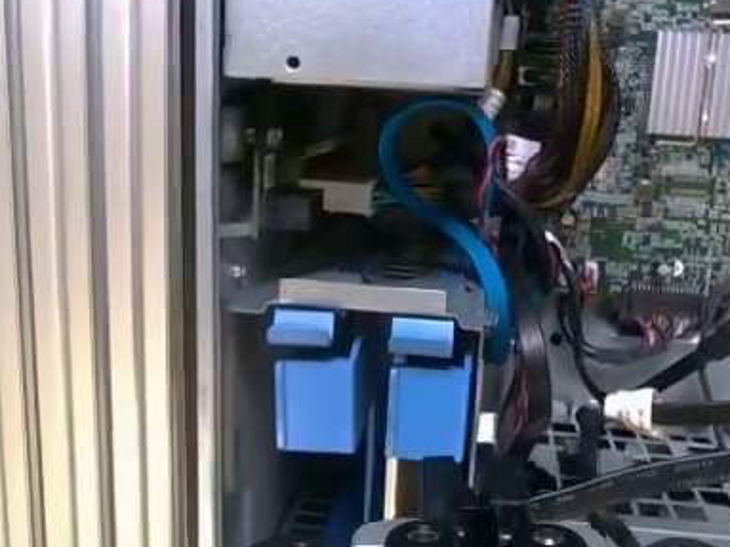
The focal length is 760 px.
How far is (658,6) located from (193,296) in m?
0.22

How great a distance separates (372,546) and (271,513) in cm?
16.7

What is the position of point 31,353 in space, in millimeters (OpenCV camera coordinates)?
(-171, 41, 396)

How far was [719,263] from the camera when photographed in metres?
0.31

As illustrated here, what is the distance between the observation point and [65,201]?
373 millimetres

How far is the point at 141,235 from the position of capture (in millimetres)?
371

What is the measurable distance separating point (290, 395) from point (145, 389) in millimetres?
207

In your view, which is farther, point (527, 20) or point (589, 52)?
point (527, 20)

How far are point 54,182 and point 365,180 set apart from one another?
0.20 m

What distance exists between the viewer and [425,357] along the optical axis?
20.1 centimetres

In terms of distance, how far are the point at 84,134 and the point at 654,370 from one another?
0.28 m

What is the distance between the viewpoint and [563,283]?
12.63 inches

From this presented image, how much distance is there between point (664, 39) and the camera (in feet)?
0.94

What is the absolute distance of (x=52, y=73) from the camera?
36.0 centimetres

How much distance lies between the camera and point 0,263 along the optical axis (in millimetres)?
385

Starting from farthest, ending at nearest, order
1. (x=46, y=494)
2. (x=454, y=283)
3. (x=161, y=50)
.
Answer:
1. (x=46, y=494)
2. (x=161, y=50)
3. (x=454, y=283)

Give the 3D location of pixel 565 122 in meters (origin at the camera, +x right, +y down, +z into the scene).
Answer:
(0.065, -0.049, 0.240)

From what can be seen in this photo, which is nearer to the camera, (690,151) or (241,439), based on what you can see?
(241,439)

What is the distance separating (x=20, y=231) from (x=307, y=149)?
0.724 ft

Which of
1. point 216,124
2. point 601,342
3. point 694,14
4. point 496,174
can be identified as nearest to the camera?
point 216,124

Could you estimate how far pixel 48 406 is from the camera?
39.9 centimetres

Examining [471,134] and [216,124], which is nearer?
[216,124]

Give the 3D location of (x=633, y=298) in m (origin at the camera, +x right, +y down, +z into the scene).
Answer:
(0.114, 0.010, 0.314)
